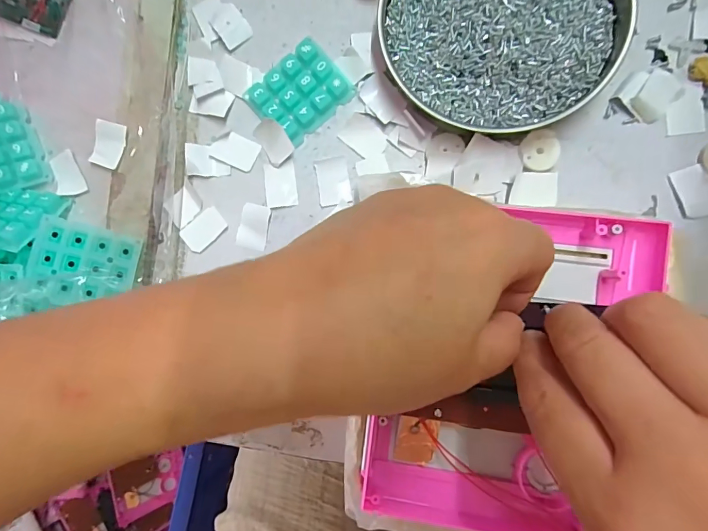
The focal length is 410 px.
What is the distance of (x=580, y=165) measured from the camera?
0.256 metres

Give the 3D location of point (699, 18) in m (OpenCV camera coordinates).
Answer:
(0.201, -0.144, 0.254)

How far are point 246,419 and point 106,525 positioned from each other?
85.6 centimetres

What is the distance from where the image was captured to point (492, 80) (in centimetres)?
24.6

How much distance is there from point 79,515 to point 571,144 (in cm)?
95.3

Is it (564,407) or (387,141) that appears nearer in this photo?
(564,407)

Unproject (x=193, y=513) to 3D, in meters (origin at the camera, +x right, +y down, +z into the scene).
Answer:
(-0.206, 0.316, 0.517)

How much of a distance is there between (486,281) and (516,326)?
0.056 metres

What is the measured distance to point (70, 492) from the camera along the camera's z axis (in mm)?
714

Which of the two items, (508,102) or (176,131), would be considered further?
(176,131)

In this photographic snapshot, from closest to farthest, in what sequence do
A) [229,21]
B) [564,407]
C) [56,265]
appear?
1. [564,407]
2. [56,265]
3. [229,21]

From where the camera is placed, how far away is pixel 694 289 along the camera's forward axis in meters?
0.239

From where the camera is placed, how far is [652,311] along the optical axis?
12.9cm

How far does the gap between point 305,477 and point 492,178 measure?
0.254m

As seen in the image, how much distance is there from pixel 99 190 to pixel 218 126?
90 millimetres

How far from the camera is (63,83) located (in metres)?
0.274

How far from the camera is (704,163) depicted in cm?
24.8

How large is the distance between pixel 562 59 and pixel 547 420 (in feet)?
0.639

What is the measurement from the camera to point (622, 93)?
25.0cm

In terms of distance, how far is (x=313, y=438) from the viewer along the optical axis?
10.14 inches

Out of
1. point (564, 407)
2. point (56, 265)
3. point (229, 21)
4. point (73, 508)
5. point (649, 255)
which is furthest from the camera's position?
point (73, 508)

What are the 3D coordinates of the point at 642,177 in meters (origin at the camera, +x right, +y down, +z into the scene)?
(0.170, -0.052, 0.255)
